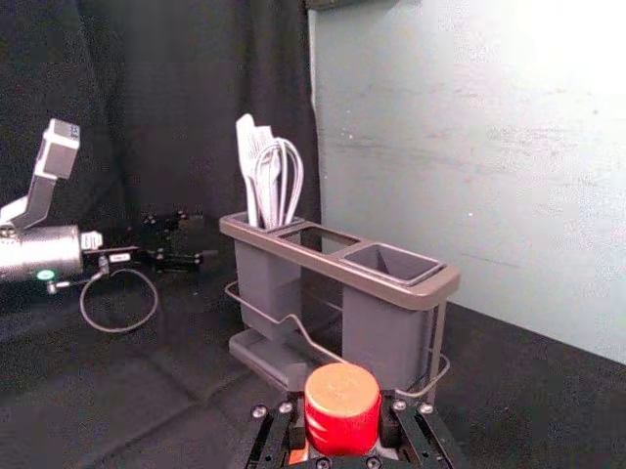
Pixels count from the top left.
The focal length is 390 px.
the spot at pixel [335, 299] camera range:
22.2 inches
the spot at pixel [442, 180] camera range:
32.0 inches
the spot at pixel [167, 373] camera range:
16.4 inches
